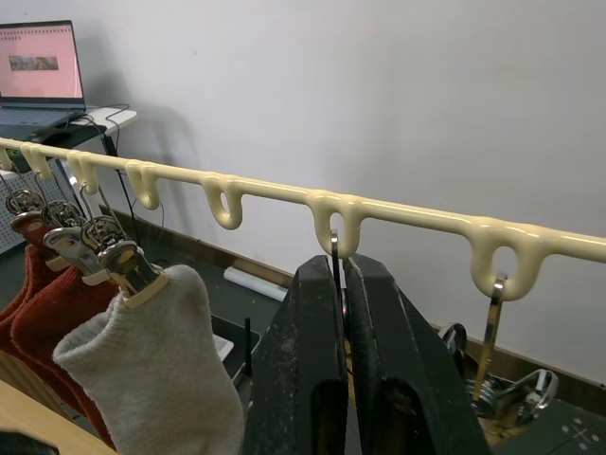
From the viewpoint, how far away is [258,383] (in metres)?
0.06

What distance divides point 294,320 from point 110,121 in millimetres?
1069

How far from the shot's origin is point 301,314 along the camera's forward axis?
71 mm

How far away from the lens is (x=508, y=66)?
679mm

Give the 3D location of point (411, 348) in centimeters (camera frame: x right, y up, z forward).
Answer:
(1.9, -2.1, 6.4)

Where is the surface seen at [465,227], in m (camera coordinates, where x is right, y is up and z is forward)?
(0.044, -0.001, 0.101)

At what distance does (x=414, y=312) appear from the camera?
0.07 m

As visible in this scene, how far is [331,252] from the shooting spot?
111mm

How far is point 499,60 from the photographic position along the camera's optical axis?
2.232 feet

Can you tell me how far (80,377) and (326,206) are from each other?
0.14 meters

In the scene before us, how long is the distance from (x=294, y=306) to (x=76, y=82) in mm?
1174

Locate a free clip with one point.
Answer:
(492, 323)

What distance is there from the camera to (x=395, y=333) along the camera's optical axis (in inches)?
2.62

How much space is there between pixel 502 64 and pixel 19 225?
0.77 meters

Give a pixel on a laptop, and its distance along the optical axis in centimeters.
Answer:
(38,62), 100.7 centimeters

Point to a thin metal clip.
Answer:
[334,251]

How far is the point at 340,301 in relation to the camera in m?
0.08
